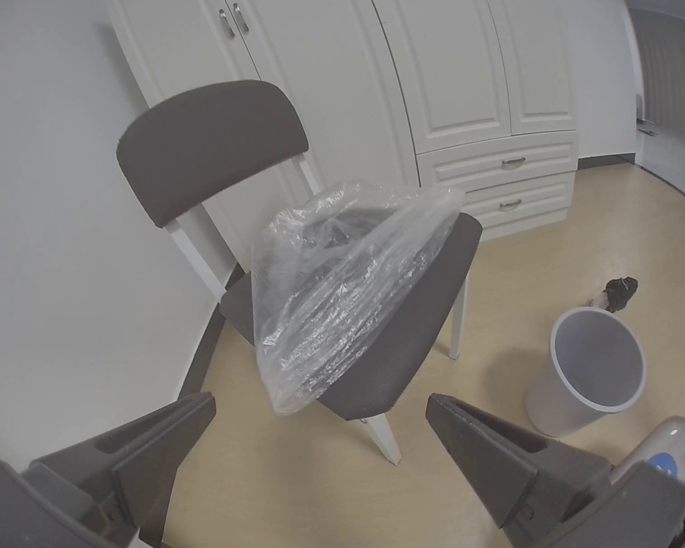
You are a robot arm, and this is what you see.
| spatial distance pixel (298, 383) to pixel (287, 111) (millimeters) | 541 |
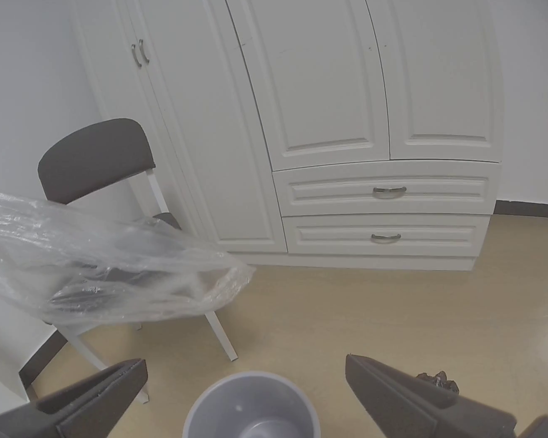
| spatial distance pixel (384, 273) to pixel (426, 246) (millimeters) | 200 |
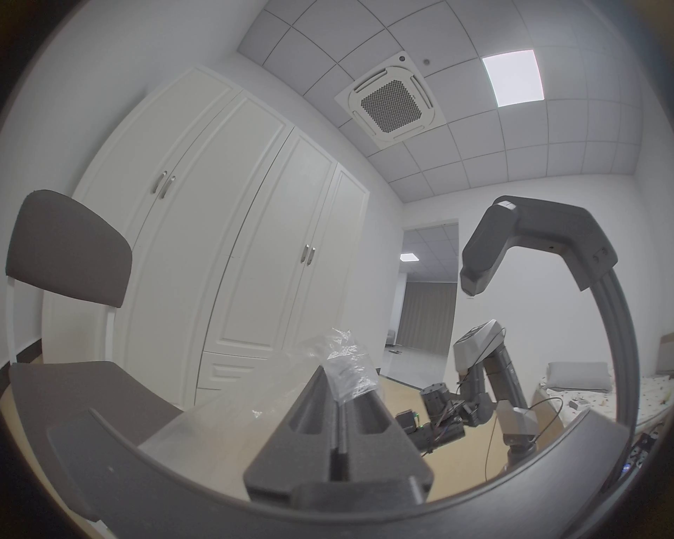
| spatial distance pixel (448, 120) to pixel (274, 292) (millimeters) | 2374 |
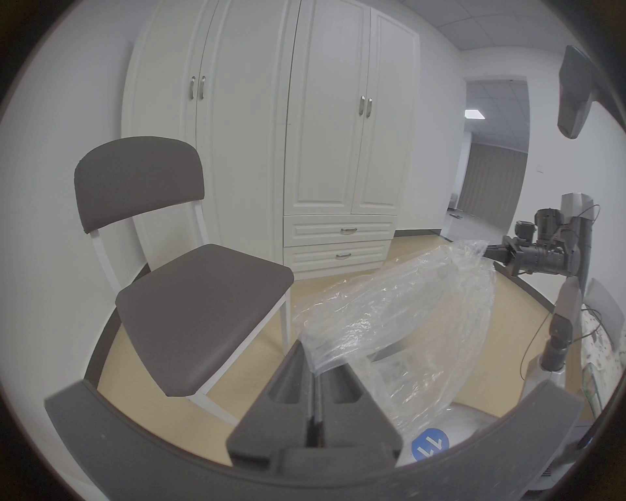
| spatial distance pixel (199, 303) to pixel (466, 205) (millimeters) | 6531 |
